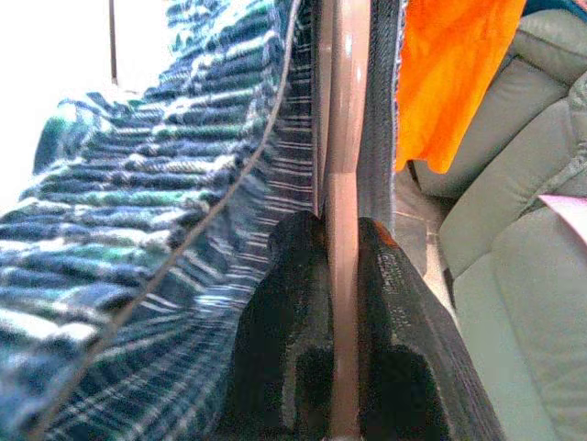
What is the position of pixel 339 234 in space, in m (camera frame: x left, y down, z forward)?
(-0.009, 0.004, 0.074)

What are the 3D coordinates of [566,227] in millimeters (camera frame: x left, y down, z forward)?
(-467, 20, 637)

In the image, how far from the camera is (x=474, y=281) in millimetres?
849

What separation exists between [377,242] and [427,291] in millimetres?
13

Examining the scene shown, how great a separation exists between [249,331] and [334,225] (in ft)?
0.09

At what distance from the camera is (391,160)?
0.11 meters

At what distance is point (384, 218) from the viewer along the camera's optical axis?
0.380ft

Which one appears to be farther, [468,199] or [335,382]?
[468,199]

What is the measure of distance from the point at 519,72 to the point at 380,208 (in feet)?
2.92

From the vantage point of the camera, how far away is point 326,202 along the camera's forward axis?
77mm

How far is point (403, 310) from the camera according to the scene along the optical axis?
2.44 inches

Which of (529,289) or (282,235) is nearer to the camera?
(282,235)

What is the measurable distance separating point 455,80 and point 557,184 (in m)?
0.41

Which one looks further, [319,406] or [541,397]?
[541,397]

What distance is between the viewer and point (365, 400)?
6.4cm

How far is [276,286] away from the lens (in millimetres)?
66

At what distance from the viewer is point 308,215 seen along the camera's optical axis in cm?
8.4

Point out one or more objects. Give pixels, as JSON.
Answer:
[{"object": "pinkish-brown hanger", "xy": [342, 139]}]
